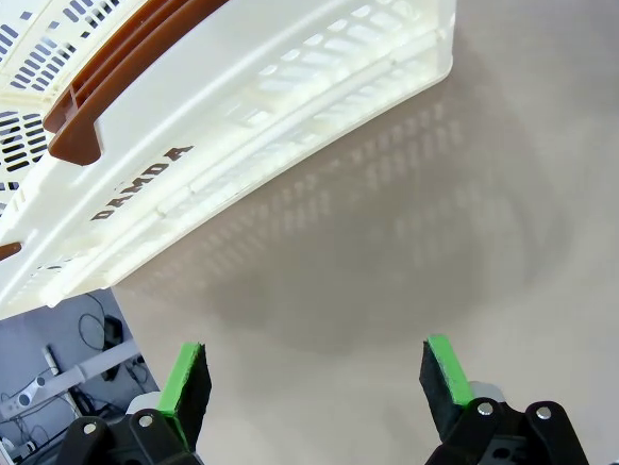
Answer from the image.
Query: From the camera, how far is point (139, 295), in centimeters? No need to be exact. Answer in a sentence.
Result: Point (139, 295) sits 35 centimeters from the camera.
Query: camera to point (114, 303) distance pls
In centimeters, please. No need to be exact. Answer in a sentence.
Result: The distance from the camera to point (114, 303) is 148 centimeters.
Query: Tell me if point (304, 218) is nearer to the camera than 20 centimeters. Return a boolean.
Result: False
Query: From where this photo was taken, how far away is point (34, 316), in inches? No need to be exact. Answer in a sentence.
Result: The distance from the camera to point (34, 316) is 68 inches.
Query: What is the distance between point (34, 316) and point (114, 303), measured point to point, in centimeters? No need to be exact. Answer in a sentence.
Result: The distance from point (34, 316) to point (114, 303) is 76 centimeters.
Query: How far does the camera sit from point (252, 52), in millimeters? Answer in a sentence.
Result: Seen from the camera, point (252, 52) lies at a depth of 111 millimeters.
